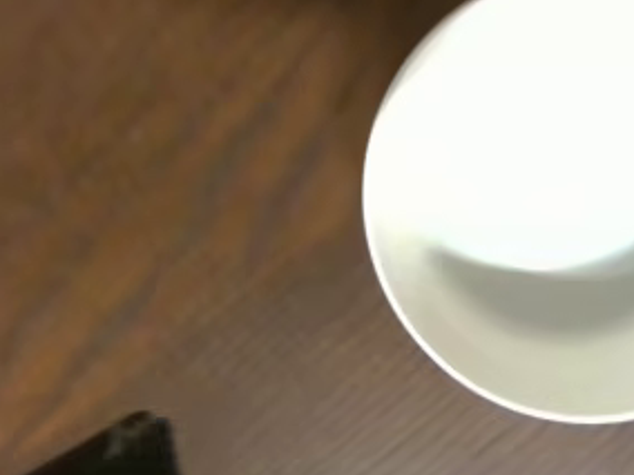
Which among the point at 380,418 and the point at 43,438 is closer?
the point at 380,418

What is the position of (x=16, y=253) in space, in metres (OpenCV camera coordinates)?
(-0.096, 0.005, 0.254)

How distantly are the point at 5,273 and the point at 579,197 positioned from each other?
18.8 centimetres

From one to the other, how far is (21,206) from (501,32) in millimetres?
163

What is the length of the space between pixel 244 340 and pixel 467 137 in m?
0.097

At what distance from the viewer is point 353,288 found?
236 millimetres

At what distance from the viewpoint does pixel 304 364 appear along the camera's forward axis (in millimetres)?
240

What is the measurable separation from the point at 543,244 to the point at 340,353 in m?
0.074

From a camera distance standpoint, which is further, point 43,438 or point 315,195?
point 43,438

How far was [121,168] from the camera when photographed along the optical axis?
24.6 cm

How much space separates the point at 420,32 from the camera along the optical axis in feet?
0.743

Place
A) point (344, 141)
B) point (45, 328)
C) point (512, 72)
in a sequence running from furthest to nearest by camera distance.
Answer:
point (45, 328), point (344, 141), point (512, 72)

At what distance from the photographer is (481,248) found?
8.90 inches

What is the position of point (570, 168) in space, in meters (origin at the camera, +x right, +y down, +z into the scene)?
(0.080, -0.022, 0.219)

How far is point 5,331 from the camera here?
10.11 inches

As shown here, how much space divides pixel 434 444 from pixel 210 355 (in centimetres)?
7.8

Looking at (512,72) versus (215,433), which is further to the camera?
(215,433)

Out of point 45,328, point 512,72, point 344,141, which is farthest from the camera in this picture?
point 45,328

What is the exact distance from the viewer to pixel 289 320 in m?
0.240

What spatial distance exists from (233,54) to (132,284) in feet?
0.267

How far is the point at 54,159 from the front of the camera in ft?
0.820

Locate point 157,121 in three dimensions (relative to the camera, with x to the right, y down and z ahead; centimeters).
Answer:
(-5.0, -3.8, 24.3)

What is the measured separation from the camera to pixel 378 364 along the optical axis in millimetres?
236
